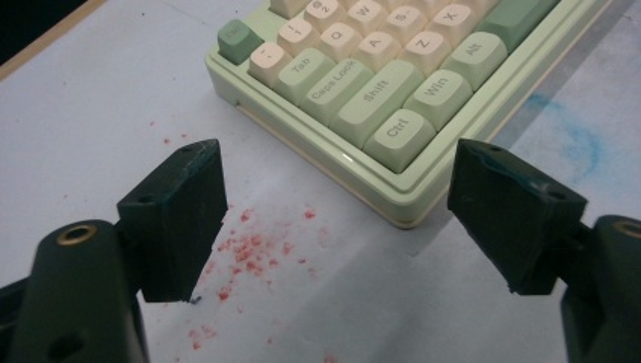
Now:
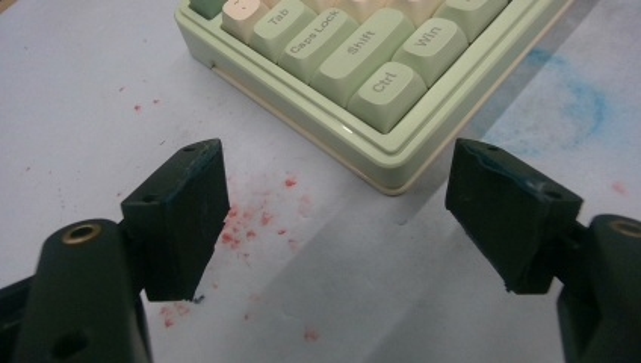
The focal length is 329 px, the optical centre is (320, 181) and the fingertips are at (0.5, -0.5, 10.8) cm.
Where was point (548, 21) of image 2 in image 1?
[546, 69]
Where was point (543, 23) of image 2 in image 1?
[541, 72]
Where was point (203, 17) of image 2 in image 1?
[231, 62]
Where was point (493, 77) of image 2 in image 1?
[496, 122]
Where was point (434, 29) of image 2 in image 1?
[441, 80]
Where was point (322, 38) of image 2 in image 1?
[341, 86]
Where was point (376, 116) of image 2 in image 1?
[390, 158]
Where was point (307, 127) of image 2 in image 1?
[326, 164]
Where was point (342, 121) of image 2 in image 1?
[358, 161]
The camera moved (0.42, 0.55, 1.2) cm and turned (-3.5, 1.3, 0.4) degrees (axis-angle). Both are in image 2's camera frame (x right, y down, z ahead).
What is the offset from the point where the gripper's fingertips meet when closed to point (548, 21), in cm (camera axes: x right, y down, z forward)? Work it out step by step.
Same point in image 1: (546, 69)
Lens distortion: small
Corrected for the turn = (546, 69) rotated by (3.5, -1.3, -0.4) degrees = (539, 46)
Parallax in y = 46 - 21 = 25 px
Pixels from centre = 46 - 181 = -135 px
Depth = (focal length · move down - pixels from centre · move ahead) / parallax = (329 · 0.55 - (-135) · 1.2) / 25 = (180.95 - (-162)) / 25 = 342.95 / 25 = 13.7 cm
Right of the camera = (x - centre x) · depth / focal length = (548 - 320) · 13.7 / 329 = 9.5 cm
Down from the camera = (y - centre y) · depth / focal length = (21 - 181) · 13.7 / 329 = -6.7 cm
Offset = (right, down, depth) - fingertips = (9.5, -6.7, 13.7) - (0.5, -0.5, 10.8) = (9.0, -6.2, 2.9) cm
Would closing now pinch that exact spot? no
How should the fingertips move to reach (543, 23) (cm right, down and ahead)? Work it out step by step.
Same point in image 1: (541, 72)
Lens distortion: small
Corrected for the turn = (541, 72) rotated by (3.5, -1.3, -0.4) degrees = (534, 49)
Parallax in y = 49 - 23 = 26 px
Pixels from centre = 49 - 181 = -132 px
Depth = (focal length · move down - pixels from centre · move ahead) / parallax = (329 · 0.55 - (-132) · 1.2) / 26 = (180.95 - (-158.4)) / 26 = 339.35 / 26 = 13.1 cm
Right of the camera = (x - centre x) · depth / focal length = (543 - 320) · 13.1 / 329 = 8.9 cm
Down from the camera = (y - centre y) · depth / focal length = (23 - 181) · 13.1 / 329 = -6.3 cm
Offset = (right, down, depth) - fingertips = (8.9, -6.3, 13.1) - (0.5, -0.5, 10.8) = (8.4, -5.8, 2.3) cm
Would closing now pinch that exact spot? no
